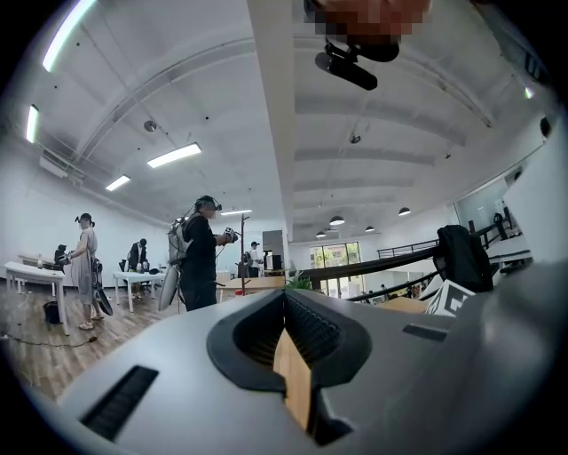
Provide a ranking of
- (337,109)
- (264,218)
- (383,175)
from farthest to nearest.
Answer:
1. (264,218)
2. (383,175)
3. (337,109)

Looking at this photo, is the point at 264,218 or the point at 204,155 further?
the point at 264,218

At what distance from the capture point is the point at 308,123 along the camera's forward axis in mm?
2441

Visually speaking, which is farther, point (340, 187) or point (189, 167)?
point (340, 187)

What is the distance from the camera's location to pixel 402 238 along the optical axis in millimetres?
5619

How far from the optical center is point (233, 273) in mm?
5559

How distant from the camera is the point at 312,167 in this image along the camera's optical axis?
388.1cm

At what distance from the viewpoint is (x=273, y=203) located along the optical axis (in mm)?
6378

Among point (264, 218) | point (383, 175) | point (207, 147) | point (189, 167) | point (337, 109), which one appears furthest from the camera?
point (264, 218)

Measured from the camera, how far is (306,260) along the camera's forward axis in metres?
6.990

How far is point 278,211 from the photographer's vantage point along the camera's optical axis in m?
6.512

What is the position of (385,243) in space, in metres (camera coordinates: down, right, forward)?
(0.935, 5.580, 6.337)

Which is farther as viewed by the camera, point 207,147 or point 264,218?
point 264,218

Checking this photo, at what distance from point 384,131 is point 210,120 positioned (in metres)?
3.987

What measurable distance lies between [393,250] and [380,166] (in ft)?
15.232

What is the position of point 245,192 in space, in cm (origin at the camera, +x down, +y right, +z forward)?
(-133.6, -153.7, 511.2)

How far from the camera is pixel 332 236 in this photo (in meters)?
7.085

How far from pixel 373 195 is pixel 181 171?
7.658 metres

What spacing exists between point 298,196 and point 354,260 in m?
4.632

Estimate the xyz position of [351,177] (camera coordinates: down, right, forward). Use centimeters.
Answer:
(-177.6, 245.8, 442.0)

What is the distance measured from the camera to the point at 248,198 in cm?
565.4

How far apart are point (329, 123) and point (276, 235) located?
4.883 meters

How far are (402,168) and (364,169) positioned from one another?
1.620m
